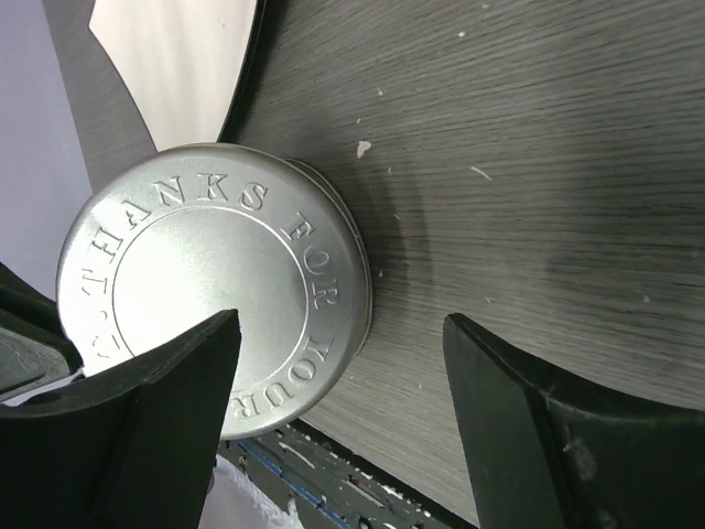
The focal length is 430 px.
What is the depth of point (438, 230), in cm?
18.8
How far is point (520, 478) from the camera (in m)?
0.085
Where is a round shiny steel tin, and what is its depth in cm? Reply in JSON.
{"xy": [206, 230], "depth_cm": 17.4}
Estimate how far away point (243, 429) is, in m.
0.190
